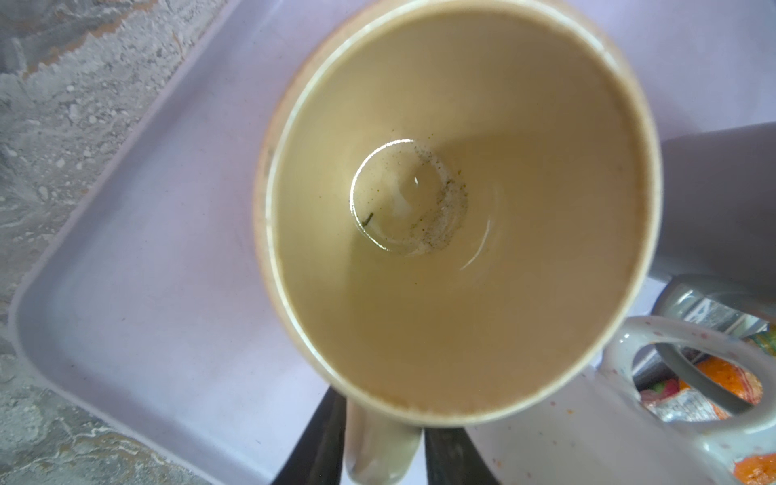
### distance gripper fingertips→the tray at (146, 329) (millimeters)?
roughly 129 mm

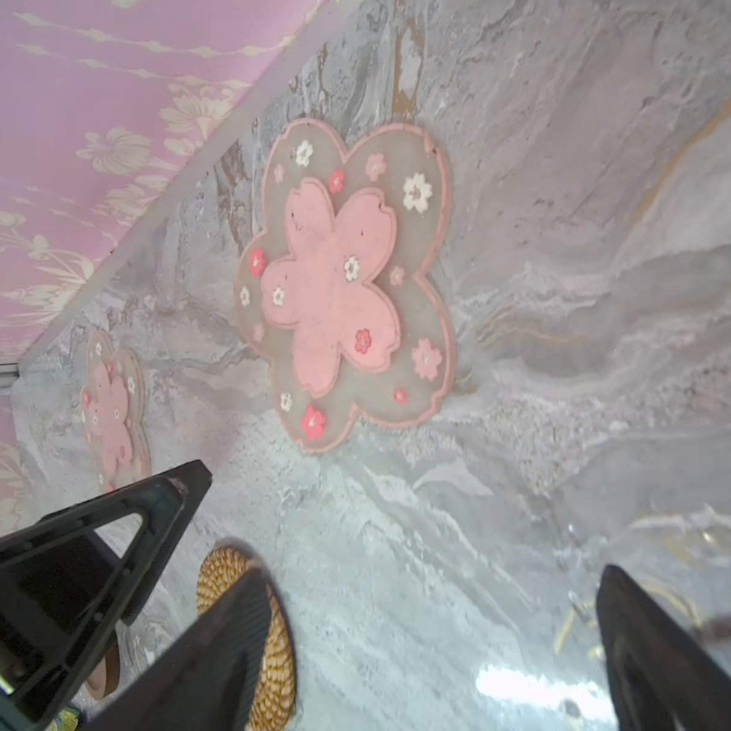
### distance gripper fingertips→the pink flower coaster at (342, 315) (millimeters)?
roughly 130 mm

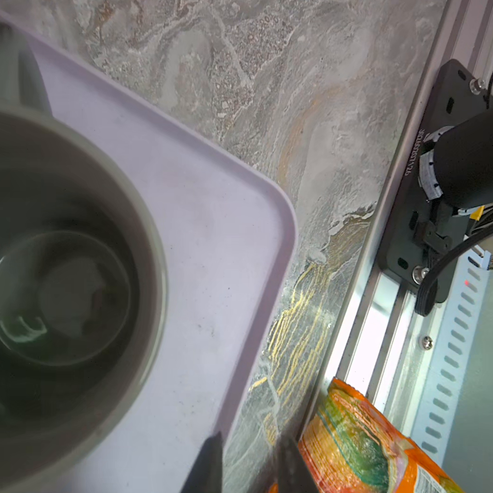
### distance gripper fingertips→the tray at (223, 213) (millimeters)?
roughly 139 mm

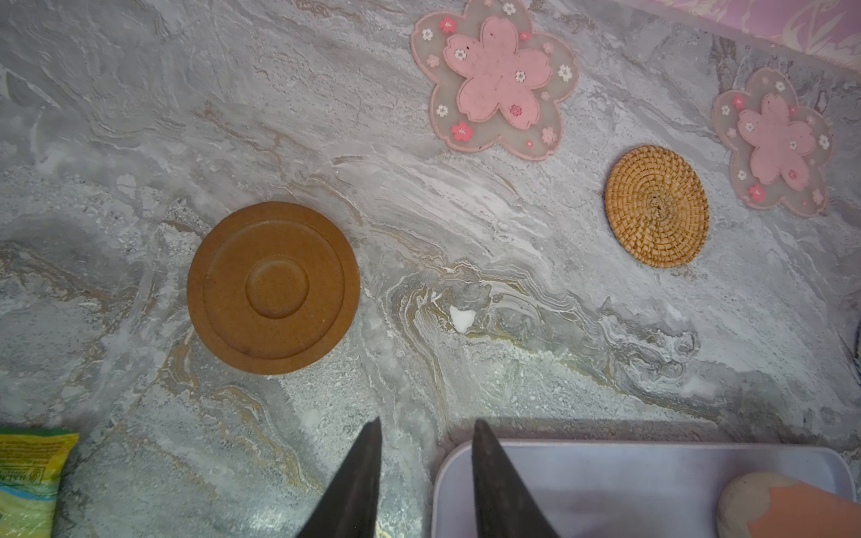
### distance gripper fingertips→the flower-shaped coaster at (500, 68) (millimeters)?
roughly 282 mm

